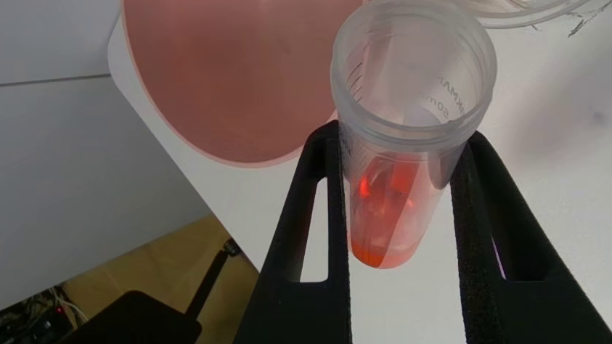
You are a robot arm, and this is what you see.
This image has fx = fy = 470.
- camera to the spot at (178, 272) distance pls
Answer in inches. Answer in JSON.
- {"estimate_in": 71.0}
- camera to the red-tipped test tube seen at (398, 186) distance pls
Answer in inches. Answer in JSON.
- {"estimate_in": 4.4}
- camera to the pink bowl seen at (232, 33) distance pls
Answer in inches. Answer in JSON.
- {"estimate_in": 11.4}
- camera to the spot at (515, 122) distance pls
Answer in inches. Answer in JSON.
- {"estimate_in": 8.9}
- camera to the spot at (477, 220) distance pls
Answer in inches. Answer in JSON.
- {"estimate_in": 3.5}
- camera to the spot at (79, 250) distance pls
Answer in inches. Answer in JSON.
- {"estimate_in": 26.9}
